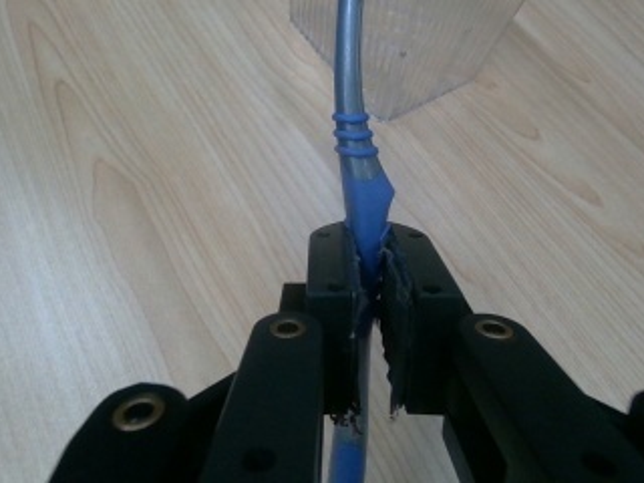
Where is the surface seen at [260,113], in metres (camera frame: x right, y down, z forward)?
(-0.034, -0.071, 0.243)

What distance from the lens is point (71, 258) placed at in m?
0.20

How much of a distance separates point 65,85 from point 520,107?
26.2cm

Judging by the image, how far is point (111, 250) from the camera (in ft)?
0.66

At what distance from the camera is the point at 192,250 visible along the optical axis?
0.676 ft

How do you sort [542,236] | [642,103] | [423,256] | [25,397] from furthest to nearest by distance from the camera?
[642,103] > [542,236] > [25,397] > [423,256]

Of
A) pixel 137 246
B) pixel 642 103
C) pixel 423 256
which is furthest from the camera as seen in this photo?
pixel 642 103

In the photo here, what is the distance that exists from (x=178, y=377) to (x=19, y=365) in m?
0.07

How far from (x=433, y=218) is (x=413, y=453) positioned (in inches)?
4.38

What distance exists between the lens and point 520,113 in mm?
261

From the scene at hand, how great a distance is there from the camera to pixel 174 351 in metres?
0.19

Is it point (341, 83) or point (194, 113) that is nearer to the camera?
point (341, 83)

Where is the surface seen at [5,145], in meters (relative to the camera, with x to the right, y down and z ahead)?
(-0.161, -0.049, 0.220)

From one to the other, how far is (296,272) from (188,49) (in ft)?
0.51

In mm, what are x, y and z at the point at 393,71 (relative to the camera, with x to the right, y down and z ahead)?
(35, -83, 214)

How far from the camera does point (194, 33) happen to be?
26.3 cm

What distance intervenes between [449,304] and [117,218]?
0.18 meters

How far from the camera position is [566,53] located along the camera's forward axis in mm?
287

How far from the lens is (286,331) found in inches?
2.92

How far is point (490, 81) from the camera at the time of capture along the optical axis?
0.885ft

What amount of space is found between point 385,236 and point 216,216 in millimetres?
131

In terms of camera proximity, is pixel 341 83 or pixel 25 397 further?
pixel 25 397
